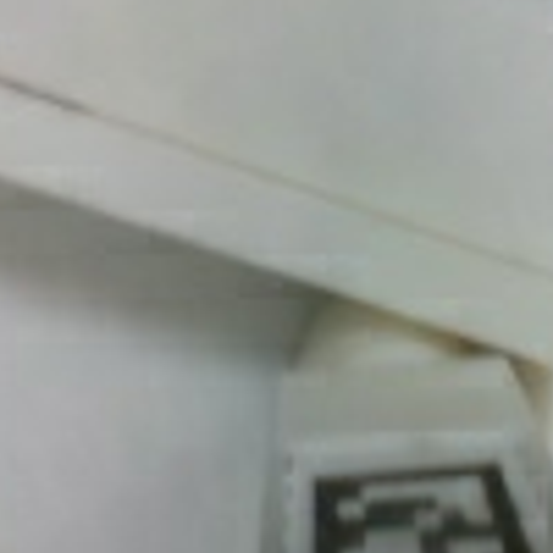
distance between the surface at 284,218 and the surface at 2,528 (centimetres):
6.6
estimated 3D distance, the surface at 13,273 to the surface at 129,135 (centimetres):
4.1
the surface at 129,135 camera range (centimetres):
11.5
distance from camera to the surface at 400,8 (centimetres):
11.0
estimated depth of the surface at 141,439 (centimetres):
14.8
